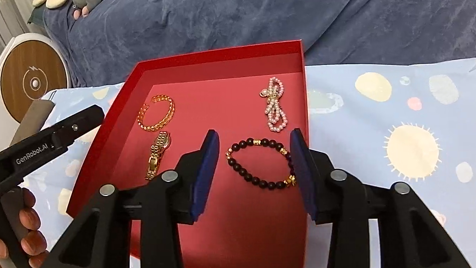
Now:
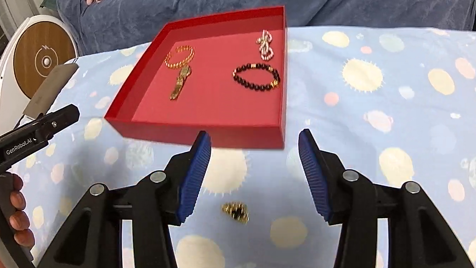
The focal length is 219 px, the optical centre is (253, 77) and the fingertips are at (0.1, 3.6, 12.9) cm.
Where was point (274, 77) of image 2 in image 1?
[288, 165]
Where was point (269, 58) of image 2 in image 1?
[280, 128]
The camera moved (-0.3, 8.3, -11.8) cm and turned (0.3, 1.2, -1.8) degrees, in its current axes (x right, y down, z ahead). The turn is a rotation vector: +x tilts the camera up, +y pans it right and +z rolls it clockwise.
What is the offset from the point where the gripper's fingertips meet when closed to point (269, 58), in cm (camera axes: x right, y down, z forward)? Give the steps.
In image 1: (280, 128)
Lens distortion: small
Without the rotation = (280, 128) rotated by (-0.3, -1.2, 1.8) degrees = (274, 130)
Parallax in y = 130 - 58 = 72 px
Pixels from centre = 130 - 77 = 53 px
Depth = (focal length * move down - pixels from centre * move ahead) / parallax = (219 * 8.3 - 53 * (-11.8)) / 72 = (1817.7 - (-625.4)) / 72 = 2443.1 / 72 = 33.9 cm
Right of the camera = (x - centre x) * depth / focal length = (269 - 253) * 33.9 / 219 = 2.5 cm
Down from the camera = (y - centre y) * depth / focal length = (58 - 77) * 33.9 / 219 = -2.9 cm
Offset = (right, down, depth) - fingertips = (2.5, -2.9, 33.9) - (0.1, 3.6, 12.9) = (2.4, -6.5, 21.0) cm
Is that point where the fingertips would close? no
